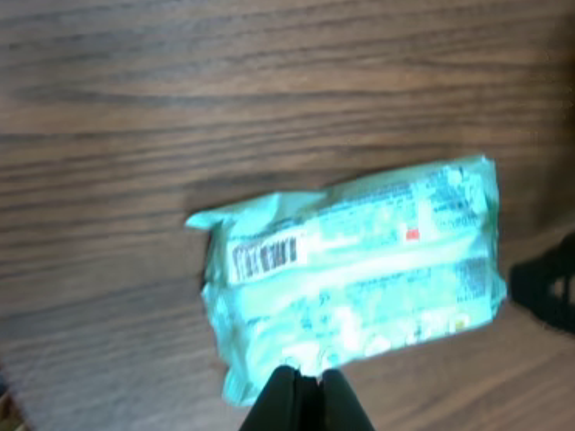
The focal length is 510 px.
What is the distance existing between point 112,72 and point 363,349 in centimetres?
13.8

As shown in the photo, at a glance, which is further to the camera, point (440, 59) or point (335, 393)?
point (440, 59)

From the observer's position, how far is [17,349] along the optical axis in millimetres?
181

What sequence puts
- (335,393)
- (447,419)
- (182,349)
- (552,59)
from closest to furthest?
(335,393), (182,349), (552,59), (447,419)

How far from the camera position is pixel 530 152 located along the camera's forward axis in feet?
0.79

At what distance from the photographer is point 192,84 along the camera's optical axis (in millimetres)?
183

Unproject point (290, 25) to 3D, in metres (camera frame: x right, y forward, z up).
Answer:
(0.001, 0.190, 0.072)

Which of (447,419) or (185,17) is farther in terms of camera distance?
(447,419)

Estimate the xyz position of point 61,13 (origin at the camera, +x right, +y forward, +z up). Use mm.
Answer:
(-73, 165, 65)

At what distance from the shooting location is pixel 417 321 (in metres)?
0.20

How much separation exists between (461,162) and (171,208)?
0.387 ft

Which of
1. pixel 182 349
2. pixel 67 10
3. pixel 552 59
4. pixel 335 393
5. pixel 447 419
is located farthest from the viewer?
pixel 447 419

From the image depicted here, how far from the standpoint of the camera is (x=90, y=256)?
0.18 metres

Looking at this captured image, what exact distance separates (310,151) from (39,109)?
0.10 metres

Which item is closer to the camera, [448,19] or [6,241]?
[6,241]

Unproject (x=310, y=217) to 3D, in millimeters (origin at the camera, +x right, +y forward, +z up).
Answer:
(9, 186, -1)

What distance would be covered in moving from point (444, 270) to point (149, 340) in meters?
0.12

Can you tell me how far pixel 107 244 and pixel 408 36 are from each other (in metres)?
0.14

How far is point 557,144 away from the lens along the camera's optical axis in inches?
9.65

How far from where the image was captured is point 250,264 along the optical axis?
184mm

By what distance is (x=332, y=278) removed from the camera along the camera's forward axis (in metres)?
0.20

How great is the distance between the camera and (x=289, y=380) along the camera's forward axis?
0.281ft

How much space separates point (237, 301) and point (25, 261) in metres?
0.07
